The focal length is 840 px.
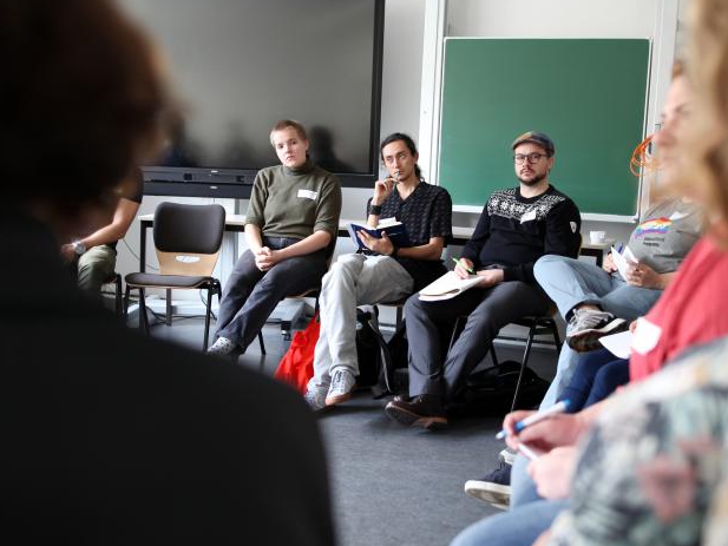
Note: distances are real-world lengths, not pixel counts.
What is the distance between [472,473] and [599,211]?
2.57 metres

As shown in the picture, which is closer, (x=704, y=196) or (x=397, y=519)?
(x=704, y=196)

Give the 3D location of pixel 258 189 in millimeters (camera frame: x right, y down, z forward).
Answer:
(-577, -462, 4651)

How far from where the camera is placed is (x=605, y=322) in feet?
9.64

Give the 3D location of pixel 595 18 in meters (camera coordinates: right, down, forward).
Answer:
(1.43, -1.57, 5.14)

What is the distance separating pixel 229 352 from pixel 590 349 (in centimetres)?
191

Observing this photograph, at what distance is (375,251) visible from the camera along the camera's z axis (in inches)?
160

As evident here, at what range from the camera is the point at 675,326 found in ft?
4.34

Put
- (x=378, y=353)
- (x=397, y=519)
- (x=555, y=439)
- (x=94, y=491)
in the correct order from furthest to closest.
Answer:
(x=378, y=353) > (x=397, y=519) > (x=555, y=439) > (x=94, y=491)

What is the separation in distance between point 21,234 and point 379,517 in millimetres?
2203

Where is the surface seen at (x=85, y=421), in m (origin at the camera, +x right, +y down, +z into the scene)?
(-0.15, 0.08, 0.45)

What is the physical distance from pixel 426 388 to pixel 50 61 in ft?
10.5

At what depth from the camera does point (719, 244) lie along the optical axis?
2.45 ft

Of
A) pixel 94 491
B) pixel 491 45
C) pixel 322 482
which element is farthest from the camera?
pixel 491 45

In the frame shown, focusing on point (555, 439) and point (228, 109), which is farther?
point (228, 109)

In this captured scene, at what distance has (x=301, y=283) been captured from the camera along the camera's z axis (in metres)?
4.28

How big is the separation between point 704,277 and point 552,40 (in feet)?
13.3

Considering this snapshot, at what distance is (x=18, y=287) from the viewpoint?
0.47 m

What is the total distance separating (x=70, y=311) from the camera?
494mm

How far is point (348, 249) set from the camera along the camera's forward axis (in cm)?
569

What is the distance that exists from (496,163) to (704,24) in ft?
15.2

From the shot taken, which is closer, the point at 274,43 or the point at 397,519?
the point at 397,519

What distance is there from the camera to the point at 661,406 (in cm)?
62
